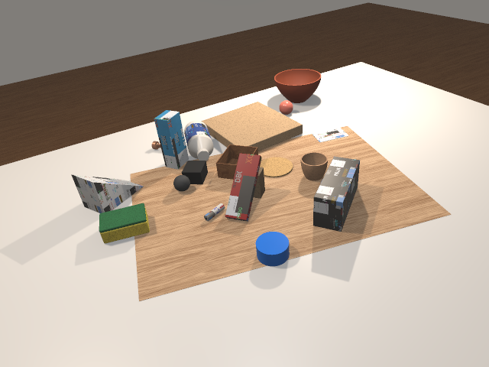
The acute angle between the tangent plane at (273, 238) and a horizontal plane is 0 degrees.
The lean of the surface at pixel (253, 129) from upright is 90 degrees.
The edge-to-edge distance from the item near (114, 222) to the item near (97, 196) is 0.037m.
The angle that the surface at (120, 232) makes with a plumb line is 1 degree.
